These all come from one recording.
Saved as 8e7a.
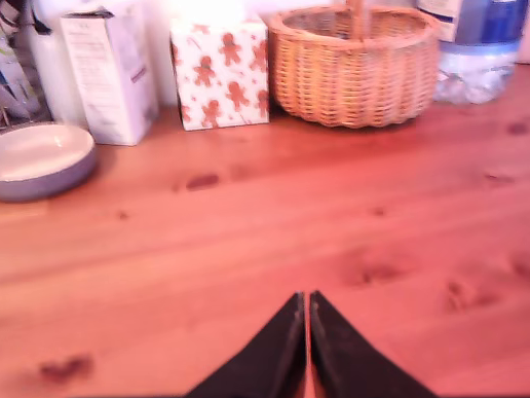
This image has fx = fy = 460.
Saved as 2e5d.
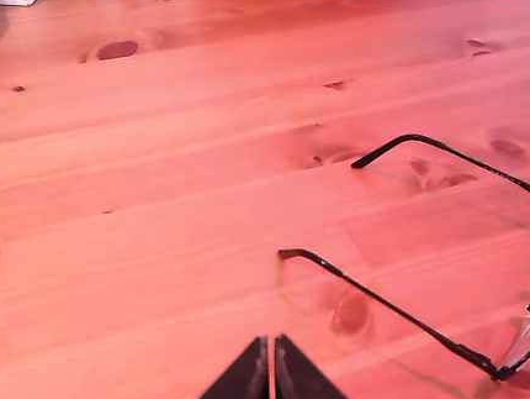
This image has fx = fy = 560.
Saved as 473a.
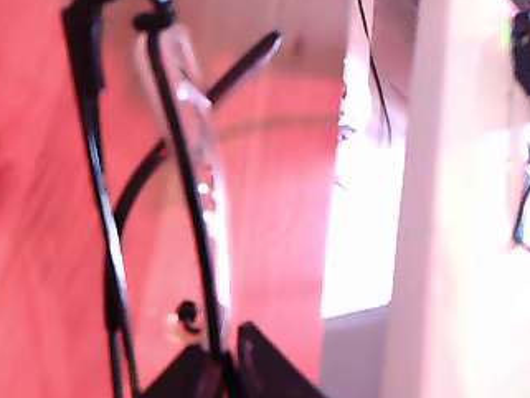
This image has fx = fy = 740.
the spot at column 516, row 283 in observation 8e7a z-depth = 36.3 centimetres
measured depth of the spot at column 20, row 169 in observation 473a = 17.6 centimetres
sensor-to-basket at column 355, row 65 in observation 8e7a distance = 52.9 centimetres
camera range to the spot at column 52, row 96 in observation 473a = 18.7 centimetres
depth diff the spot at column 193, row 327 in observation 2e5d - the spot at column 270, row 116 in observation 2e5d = -13.7 centimetres
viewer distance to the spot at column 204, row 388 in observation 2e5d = 25.6 centimetres
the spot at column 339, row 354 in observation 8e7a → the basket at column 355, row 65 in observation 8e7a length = 48.1 centimetres
